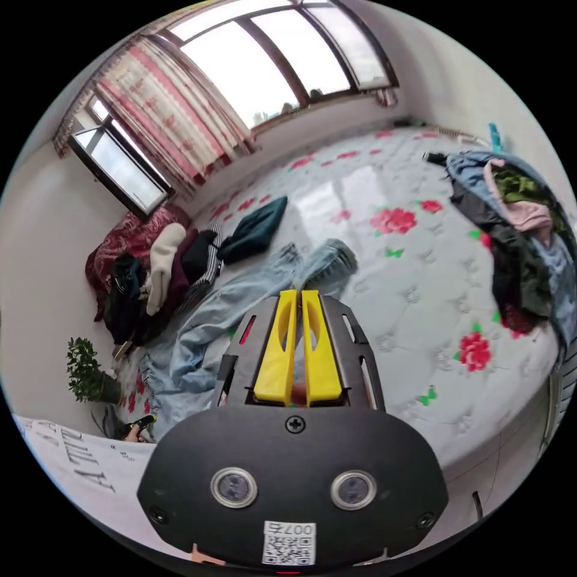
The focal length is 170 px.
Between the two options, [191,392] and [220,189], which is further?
[220,189]

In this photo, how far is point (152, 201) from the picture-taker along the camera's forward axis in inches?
43.73

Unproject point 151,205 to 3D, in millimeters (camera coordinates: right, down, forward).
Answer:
(-1237, -801, 1086)

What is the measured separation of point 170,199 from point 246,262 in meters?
1.44

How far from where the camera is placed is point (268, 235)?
54.6 cm

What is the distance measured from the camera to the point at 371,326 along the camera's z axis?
283mm

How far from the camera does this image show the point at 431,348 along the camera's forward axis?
214 mm

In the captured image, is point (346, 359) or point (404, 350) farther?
point (404, 350)

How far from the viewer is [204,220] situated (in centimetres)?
119.3

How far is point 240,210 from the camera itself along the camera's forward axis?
917mm

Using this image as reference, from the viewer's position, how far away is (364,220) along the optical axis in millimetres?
425

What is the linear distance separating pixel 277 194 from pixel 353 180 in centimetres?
39.4

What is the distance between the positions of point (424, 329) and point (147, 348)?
1060 millimetres

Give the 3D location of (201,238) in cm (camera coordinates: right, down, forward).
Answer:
(-40.0, -25.7, 67.9)

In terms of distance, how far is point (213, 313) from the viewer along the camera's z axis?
1.560 feet

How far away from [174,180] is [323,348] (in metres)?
1.73

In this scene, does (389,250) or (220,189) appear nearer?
(389,250)

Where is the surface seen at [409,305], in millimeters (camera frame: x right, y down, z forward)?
(222, 19, 267)

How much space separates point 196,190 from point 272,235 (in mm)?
1224

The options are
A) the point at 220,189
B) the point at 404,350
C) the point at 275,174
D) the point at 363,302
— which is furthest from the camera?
the point at 220,189

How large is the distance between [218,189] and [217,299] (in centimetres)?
130.8

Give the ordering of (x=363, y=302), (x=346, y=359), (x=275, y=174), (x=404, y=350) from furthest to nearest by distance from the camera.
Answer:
(x=275, y=174) > (x=363, y=302) > (x=404, y=350) > (x=346, y=359)

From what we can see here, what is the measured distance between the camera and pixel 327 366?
2.69 inches
